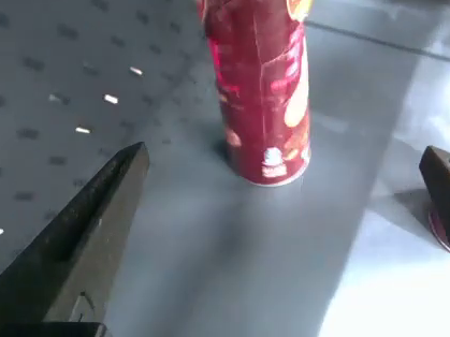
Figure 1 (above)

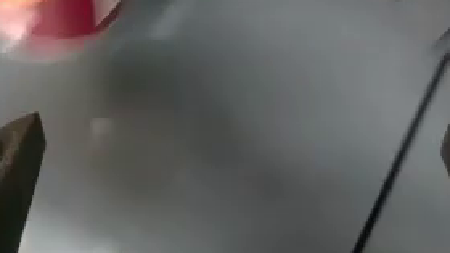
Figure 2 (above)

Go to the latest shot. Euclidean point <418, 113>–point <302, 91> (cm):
5.8
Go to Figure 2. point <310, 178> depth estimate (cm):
23.9
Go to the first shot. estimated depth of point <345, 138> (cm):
28.7
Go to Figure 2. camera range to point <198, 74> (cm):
25.2
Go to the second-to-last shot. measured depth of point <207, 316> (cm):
22.7
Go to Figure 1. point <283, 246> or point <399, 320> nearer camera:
point <399, 320>
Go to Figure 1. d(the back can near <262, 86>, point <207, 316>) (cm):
14.8
